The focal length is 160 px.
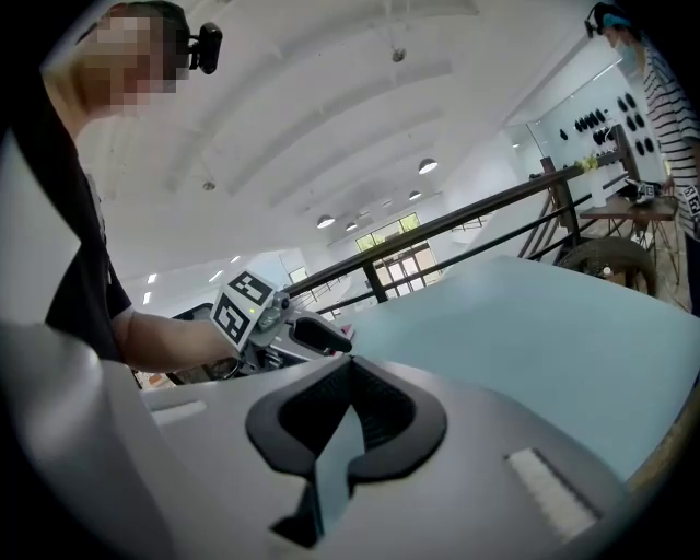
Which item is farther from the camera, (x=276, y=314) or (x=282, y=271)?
(x=282, y=271)

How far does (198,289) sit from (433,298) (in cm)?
890.0

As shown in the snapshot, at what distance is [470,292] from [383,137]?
4859 millimetres

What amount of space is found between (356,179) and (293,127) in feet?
9.574

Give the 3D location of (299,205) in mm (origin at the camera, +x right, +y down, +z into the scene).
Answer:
(-1799, -2381, 5194)

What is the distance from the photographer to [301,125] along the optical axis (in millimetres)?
2482

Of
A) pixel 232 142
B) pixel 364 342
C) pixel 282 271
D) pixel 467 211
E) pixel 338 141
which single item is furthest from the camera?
pixel 282 271

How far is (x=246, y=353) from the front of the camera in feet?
0.616

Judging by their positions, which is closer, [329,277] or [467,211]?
[467,211]

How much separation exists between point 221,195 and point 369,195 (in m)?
5.139

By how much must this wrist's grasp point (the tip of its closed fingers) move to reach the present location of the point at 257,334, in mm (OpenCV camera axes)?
(-116, 23, 84)

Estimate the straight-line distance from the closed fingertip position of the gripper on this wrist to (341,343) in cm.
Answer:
19.0

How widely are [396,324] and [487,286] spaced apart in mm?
358

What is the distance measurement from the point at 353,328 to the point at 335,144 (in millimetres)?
4363

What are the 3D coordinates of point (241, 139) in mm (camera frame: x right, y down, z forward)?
(-2008, -2459, 2135)

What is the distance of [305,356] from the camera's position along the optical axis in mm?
195

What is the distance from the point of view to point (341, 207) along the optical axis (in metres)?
6.394

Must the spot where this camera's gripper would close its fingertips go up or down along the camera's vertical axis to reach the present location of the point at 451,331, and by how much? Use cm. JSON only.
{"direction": "down", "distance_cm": 9.7}

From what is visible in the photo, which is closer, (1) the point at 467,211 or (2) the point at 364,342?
(2) the point at 364,342

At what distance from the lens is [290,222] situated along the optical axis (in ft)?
18.808

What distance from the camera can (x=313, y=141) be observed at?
9.962ft

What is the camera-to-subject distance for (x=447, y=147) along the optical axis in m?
3.897

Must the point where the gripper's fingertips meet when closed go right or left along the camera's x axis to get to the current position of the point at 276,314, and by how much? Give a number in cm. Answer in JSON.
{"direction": "left", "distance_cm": 10.3}

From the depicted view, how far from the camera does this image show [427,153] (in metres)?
4.658

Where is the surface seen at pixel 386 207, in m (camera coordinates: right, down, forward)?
(1.503, -2.997, 6.868)

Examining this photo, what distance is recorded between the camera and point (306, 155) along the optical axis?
3378 millimetres

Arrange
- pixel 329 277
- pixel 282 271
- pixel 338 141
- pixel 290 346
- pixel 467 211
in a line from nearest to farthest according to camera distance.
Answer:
1. pixel 290 346
2. pixel 467 211
3. pixel 329 277
4. pixel 338 141
5. pixel 282 271
